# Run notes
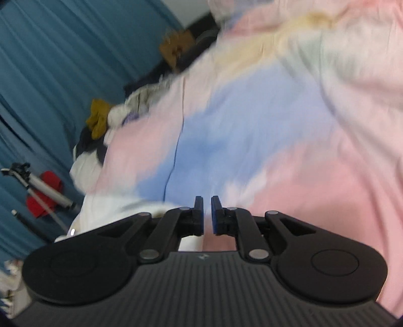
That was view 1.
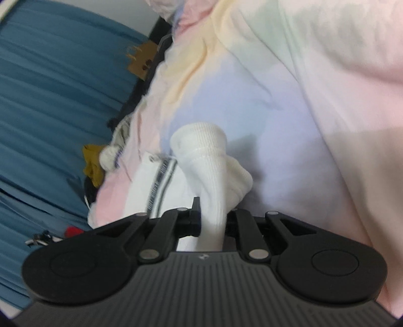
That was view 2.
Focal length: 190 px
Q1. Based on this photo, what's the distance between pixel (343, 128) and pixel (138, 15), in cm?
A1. 183.6

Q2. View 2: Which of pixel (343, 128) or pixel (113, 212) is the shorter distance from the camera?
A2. pixel (343, 128)

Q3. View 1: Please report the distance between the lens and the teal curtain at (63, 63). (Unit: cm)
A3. 103.7

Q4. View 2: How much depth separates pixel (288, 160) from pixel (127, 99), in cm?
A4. 131.7

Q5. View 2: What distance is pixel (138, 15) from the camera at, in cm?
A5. 124.5

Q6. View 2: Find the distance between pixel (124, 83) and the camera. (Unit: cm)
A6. 142.6

